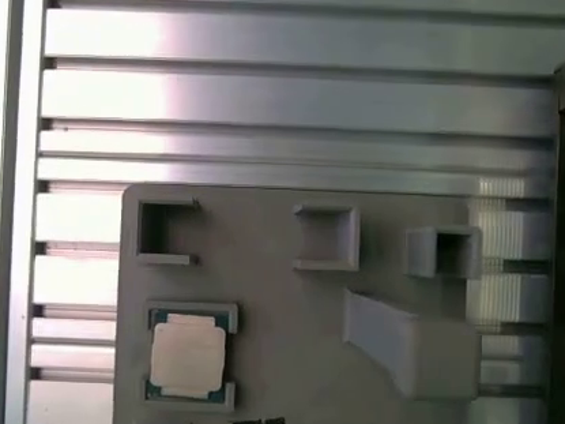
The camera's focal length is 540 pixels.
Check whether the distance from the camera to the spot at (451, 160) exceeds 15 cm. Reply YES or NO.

YES.

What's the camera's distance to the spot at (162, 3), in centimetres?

35.0 cm.

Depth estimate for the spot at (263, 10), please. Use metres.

0.358 m.

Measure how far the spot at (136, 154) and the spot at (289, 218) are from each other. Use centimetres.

10.6 cm.

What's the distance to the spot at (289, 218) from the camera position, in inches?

13.5 in.

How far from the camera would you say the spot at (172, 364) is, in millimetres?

315 mm.

